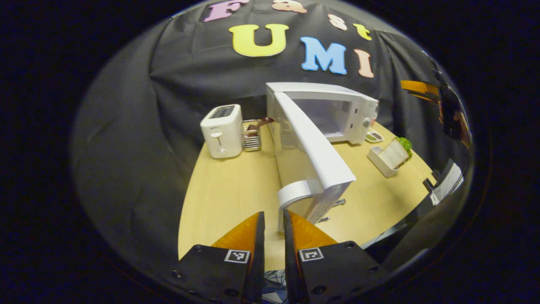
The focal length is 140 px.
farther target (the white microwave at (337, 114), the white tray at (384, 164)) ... the white microwave
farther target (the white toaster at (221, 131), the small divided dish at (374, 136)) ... the small divided dish
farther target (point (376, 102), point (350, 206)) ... point (376, 102)
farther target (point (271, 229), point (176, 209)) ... point (176, 209)
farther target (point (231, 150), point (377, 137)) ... point (377, 137)
